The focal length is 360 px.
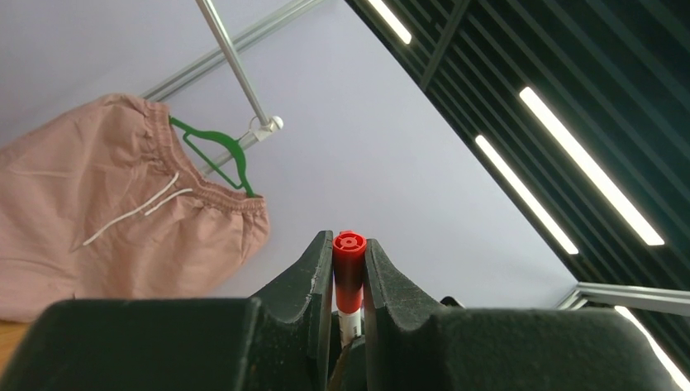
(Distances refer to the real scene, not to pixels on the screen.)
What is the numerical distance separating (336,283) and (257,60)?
945 millimetres

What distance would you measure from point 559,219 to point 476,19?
1923 mm

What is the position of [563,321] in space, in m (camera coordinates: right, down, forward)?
(0.021, 0.012, 0.033)

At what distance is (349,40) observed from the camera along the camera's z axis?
3.233ft

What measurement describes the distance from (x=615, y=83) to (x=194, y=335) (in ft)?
9.522

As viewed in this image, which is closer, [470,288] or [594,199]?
[470,288]

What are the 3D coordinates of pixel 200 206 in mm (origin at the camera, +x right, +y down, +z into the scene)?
(-284, 21, 704)

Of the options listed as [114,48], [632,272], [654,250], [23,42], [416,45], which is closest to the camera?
[23,42]

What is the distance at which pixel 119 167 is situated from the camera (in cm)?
62.8

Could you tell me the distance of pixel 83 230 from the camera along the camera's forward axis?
2.090 feet

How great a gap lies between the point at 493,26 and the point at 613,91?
0.962 m

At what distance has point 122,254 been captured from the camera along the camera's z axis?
666 millimetres

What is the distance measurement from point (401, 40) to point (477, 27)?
0.882 m

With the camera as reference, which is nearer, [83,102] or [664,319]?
[83,102]

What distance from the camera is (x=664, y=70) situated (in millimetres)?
1990

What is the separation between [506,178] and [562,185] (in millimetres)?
514

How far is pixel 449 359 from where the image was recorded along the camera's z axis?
33 millimetres

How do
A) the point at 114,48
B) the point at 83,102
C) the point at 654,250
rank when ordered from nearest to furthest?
1. the point at 114,48
2. the point at 83,102
3. the point at 654,250

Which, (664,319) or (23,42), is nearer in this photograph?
(23,42)

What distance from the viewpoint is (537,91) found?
268.8 centimetres

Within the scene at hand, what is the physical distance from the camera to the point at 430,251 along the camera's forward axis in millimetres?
852

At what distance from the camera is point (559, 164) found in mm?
2855

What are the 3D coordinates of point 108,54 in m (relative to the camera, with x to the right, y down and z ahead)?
(-0.484, -0.288, 0.733)
